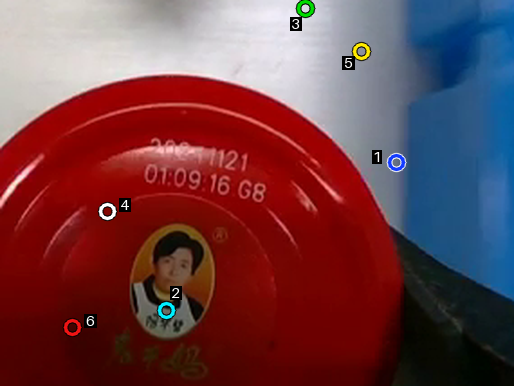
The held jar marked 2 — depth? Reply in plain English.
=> From the lens, the held jar marked 2 is about 96 millimeters away.
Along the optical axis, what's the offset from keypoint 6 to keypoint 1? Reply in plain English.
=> Along the optical axis, keypoint 1 is offset behind keypoint 6 by 230 millimeters.
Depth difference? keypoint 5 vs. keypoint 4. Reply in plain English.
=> The camera's distance to keypoint 5 is greater than its distance to keypoint 4 by 226 millimeters.
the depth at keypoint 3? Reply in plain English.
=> The estimated depth of keypoint 3 from the camera is 318 millimeters.
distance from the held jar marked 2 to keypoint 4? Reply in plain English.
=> The vector from the held jar marked 2 to keypoint 4 has a length of 16 millimeters.
